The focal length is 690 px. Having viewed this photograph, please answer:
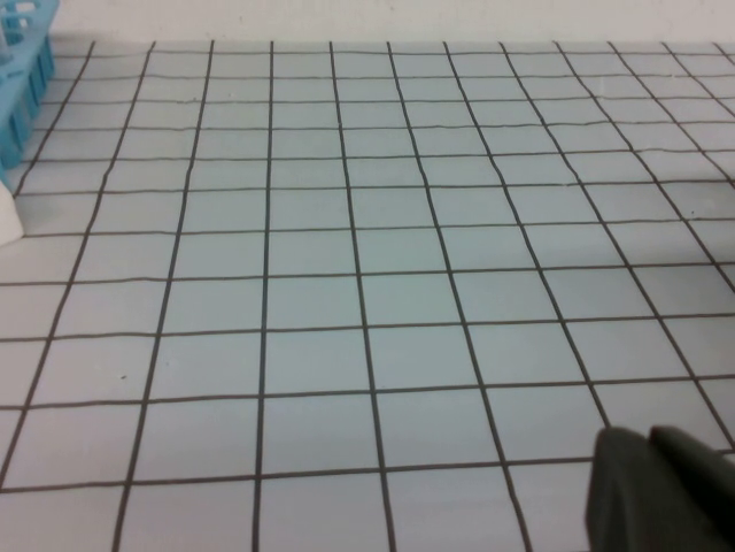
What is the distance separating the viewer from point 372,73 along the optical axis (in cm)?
55.5

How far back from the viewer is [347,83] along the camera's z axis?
0.539m

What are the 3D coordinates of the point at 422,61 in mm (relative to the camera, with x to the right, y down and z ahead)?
(52, -185, 575)

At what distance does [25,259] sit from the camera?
365 millimetres

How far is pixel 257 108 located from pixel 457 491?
1.071 ft

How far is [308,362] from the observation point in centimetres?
32.3

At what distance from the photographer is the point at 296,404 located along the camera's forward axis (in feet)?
0.999

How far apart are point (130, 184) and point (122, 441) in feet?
0.618

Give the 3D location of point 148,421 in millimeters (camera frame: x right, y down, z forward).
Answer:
(-88, 57, 293)

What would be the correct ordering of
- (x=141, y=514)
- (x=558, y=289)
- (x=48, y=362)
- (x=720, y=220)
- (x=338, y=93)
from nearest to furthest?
(x=141, y=514) → (x=48, y=362) → (x=558, y=289) → (x=720, y=220) → (x=338, y=93)

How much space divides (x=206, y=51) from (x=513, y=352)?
376 mm

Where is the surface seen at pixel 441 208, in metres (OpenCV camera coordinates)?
(0.050, -0.047, 0.421)

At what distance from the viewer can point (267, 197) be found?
0.420 m

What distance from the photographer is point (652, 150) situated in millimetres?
487

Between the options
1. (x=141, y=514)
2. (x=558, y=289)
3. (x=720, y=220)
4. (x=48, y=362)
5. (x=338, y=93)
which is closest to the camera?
(x=141, y=514)

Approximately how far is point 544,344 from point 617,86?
1.022 feet

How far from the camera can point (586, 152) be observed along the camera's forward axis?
0.481 meters

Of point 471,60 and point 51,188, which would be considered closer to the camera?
point 51,188

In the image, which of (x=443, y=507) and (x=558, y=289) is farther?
(x=558, y=289)

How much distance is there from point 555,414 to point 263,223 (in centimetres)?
19.3

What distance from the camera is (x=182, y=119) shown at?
483 mm

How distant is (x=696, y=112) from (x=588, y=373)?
1.014 ft
